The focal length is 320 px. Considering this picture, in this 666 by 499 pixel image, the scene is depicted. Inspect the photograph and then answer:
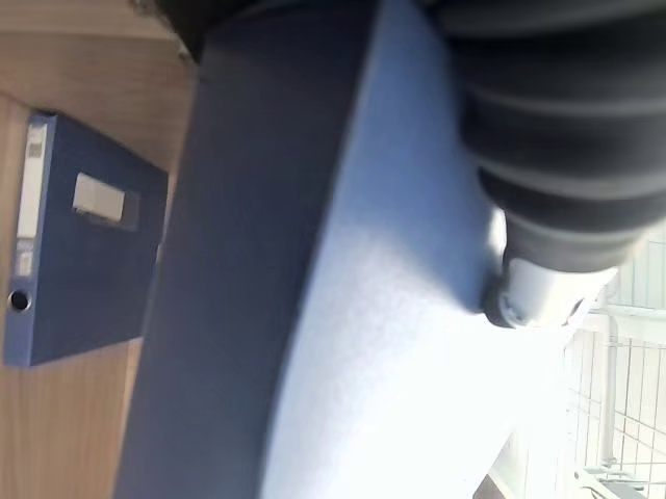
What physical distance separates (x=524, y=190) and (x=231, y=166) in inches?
2.25

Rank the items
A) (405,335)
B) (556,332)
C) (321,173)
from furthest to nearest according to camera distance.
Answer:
(556,332) > (405,335) > (321,173)

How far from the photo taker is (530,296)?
84 millimetres

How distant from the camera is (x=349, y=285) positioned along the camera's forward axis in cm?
6.1

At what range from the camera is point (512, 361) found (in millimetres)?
114

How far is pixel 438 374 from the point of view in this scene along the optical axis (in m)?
0.090

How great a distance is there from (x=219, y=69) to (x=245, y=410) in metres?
0.068

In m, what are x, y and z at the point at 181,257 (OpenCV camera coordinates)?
(-0.035, -0.003, 0.072)

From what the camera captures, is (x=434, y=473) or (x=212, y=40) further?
(x=434, y=473)

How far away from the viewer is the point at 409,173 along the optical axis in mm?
61

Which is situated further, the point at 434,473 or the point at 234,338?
the point at 434,473

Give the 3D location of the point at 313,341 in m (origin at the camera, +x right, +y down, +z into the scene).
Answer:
(-0.005, 0.014, 0.061)

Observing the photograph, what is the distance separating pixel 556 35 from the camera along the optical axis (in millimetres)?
45

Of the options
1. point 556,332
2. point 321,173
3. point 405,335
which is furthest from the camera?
point 556,332

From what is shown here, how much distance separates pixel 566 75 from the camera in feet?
0.153

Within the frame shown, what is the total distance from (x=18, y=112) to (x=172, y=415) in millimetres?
372

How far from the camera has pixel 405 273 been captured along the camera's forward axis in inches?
2.73

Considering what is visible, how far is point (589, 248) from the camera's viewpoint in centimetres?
6.7

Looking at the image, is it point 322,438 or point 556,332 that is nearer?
point 322,438

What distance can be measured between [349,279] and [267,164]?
0.084ft

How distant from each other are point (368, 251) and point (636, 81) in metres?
0.044

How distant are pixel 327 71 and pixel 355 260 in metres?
0.032

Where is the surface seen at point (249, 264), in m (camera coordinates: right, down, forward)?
(-0.017, -0.001, 0.063)
